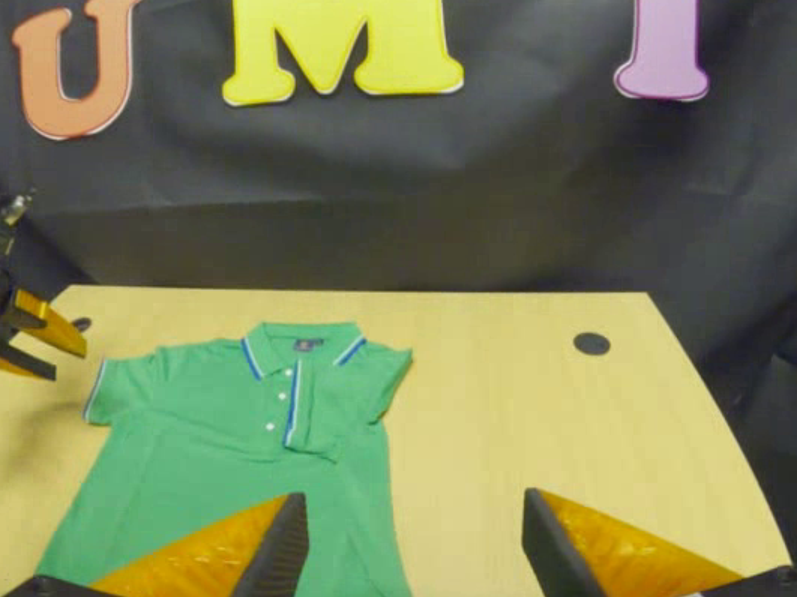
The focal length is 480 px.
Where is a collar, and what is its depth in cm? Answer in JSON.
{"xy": [269, 341], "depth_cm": 66.8}
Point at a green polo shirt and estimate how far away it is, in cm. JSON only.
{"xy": [243, 416], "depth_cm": 53.8}
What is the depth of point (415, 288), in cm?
79.2
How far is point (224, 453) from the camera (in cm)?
47.9
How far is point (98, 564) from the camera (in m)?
0.323
